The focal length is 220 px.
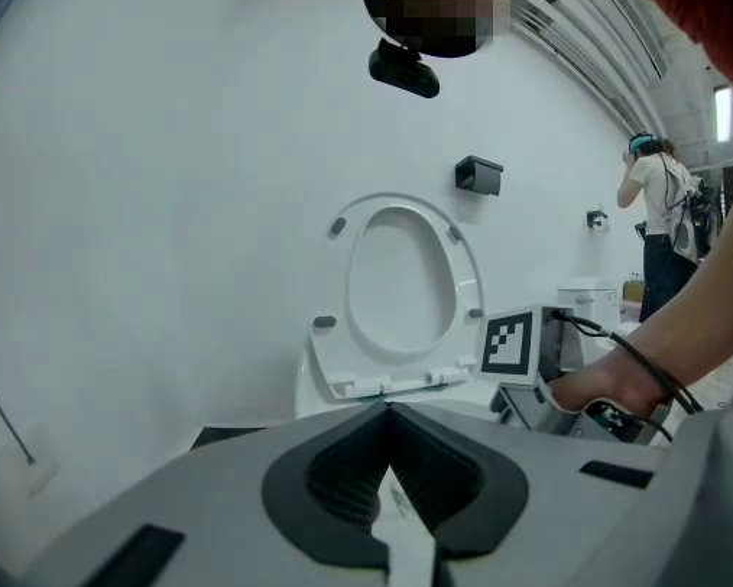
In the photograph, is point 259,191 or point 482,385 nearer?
point 482,385

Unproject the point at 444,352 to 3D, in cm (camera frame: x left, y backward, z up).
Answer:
(-15.9, -42.1, -12.2)

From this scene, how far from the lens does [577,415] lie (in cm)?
9.4

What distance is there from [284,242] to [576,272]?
155.1 centimetres

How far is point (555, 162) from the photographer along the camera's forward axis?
880mm

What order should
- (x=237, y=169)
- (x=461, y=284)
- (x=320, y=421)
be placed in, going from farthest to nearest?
(x=237, y=169), (x=461, y=284), (x=320, y=421)

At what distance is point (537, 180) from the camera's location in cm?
85.7

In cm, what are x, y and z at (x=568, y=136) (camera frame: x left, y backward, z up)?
(-130.0, -89.7, 106.8)

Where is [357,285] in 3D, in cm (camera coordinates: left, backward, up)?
(1.7, -42.3, 1.5)

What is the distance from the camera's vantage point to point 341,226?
0.41 metres

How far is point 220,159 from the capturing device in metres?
0.60

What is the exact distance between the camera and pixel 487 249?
0.82 m

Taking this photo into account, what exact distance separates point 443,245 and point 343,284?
22.9 centimetres

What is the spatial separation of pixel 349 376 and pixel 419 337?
160 millimetres

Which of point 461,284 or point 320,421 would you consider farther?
point 461,284

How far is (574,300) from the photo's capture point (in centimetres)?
67.0

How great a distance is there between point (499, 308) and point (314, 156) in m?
0.95

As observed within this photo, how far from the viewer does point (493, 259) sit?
2.732 ft

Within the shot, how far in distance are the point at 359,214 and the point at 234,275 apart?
0.47m

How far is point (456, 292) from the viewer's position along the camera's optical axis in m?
0.43

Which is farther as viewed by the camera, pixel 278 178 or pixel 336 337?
pixel 278 178

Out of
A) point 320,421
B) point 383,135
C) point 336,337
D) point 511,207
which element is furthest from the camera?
point 511,207

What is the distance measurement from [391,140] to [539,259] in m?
0.90
